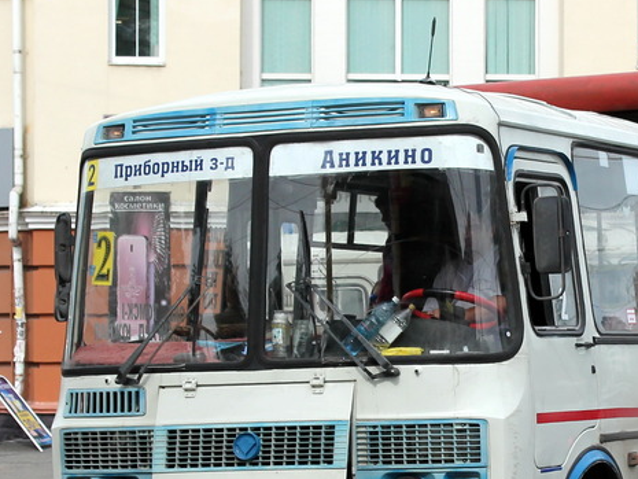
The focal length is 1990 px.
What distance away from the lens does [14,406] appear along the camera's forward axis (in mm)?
25239

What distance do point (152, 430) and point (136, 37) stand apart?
701 inches

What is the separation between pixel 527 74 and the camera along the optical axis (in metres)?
25.9

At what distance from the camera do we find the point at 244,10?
85.4 feet

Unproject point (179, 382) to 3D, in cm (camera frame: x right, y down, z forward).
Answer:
(-61, 63, 878)

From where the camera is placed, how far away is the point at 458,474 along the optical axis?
8.37 m

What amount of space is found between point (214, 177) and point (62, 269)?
0.95m

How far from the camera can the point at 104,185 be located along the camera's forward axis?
30.5 ft

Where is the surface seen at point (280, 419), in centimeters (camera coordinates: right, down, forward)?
(-16, 77, 856)

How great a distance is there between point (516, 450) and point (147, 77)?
709 inches

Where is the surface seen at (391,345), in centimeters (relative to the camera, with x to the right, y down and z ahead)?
(31, 45, 856)

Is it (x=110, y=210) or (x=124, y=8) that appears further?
(x=124, y=8)

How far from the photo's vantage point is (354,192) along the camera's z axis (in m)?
8.77

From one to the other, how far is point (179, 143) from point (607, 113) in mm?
3417

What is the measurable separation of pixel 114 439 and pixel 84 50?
1763 centimetres

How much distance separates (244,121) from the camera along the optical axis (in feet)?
29.6

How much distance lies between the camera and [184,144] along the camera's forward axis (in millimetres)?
9110

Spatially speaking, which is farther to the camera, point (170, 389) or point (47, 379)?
point (47, 379)

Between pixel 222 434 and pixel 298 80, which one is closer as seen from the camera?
pixel 222 434

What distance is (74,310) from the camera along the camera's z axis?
9.26 meters

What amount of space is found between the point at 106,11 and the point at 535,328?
712 inches
